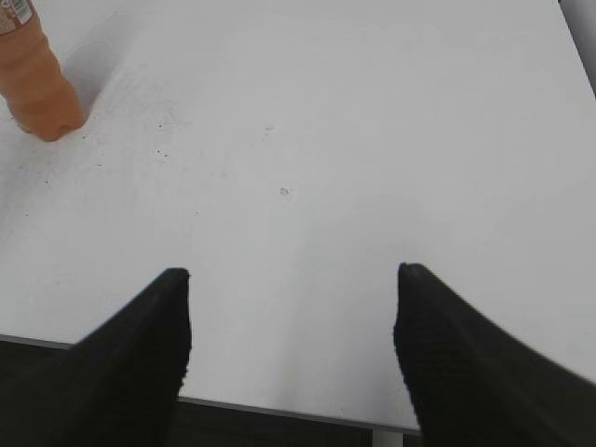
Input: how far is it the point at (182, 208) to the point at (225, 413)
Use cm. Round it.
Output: Roughly 17 centimeters
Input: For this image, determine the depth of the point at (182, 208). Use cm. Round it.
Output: Roughly 41 centimeters
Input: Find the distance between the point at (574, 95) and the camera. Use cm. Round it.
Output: Roughly 50 centimeters
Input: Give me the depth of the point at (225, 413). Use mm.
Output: Roughly 323 millimeters
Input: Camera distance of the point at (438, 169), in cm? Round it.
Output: Roughly 44 centimeters
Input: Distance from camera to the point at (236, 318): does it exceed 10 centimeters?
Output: Yes
